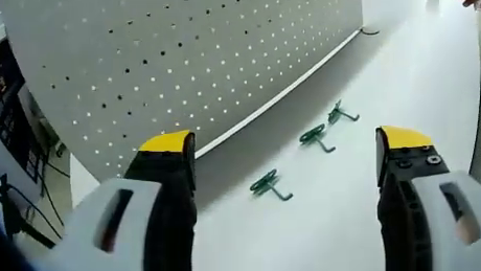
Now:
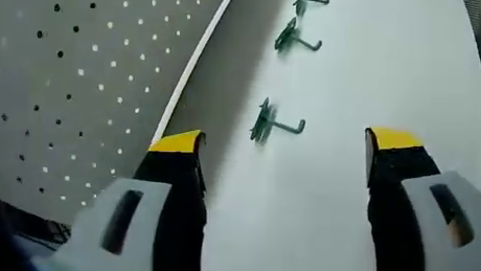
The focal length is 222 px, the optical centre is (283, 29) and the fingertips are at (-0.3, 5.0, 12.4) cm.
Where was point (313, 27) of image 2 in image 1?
[336, 135]
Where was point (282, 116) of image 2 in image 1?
[279, 186]
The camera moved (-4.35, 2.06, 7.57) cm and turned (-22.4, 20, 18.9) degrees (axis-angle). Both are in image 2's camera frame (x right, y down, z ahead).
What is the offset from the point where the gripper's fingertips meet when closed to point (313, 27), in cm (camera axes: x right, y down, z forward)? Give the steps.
Match in image 1: (336, 135)
Lens distortion: too large to triangulate
Estimated depth ≈ 26.6 cm
Right of the camera = (x - centre x) · depth / focal length = (313 - 283) · 26.6 / 222 = 3.6 cm
Down from the camera = (y - centre y) · depth / focal length = (27 - 29) · 26.6 / 222 = -0.2 cm
Offset = (right, down, depth) - fingertips = (3.6, -0.2, 26.6) - (-0.3, 5.0, 12.4) = (3.9, -5.2, 14.2) cm
Between the fingers? no
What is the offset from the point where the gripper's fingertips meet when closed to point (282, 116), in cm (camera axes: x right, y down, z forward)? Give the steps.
Match in image 1: (279, 186)
Lens distortion: too large to triangulate
Estimated depth ≈ 20.4 cm
Right of the camera ≈ -0.1 cm
Down from the camera ≈ 8.5 cm
Offset = (right, down, depth) - fingertips = (-0.1, 8.5, 20.4) - (-0.3, 5.0, 12.4) = (0.2, 3.5, 8.0) cm
Between the fingers? no
